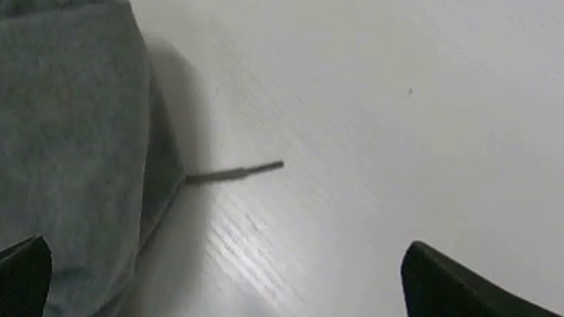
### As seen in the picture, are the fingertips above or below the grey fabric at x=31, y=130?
Below

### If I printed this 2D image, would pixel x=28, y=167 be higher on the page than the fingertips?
Yes

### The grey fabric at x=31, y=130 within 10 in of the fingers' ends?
Yes

